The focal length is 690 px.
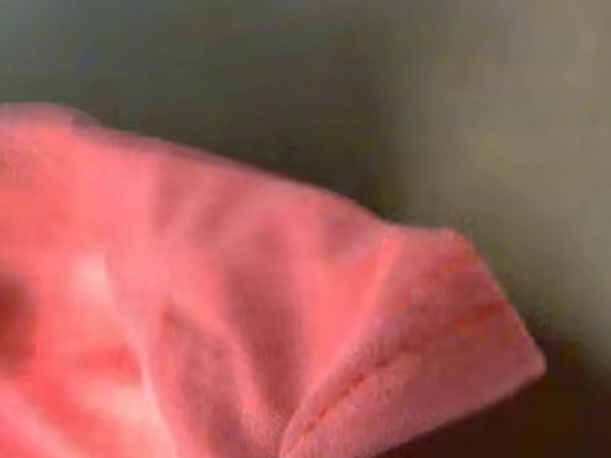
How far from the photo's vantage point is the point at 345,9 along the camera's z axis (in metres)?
0.234

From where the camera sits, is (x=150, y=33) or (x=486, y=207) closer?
(x=486, y=207)

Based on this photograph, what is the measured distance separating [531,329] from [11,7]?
26.3cm

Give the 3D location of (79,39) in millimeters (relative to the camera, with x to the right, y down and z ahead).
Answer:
(-95, -80, 293)

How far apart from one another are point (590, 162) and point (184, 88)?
0.149 meters

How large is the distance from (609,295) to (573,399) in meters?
0.032

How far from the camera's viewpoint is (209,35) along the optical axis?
261mm

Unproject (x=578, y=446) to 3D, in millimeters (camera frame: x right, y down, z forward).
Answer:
(78, 62, 196)

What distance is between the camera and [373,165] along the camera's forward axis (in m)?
0.228

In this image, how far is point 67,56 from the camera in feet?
0.972

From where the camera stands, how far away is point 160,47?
0.892 ft

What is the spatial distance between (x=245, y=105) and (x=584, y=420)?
0.153 metres

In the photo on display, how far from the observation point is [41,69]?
0.303m

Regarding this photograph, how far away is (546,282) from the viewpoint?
202 mm

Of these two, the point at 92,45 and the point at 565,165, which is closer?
the point at 565,165

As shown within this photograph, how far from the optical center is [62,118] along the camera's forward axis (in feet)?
0.973

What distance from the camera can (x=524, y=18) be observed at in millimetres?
206

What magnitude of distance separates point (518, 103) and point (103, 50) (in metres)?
0.171

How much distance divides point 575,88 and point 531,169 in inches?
1.02

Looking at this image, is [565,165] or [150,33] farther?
[150,33]

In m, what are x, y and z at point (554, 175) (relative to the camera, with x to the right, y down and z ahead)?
(0.072, -0.015, 0.201)
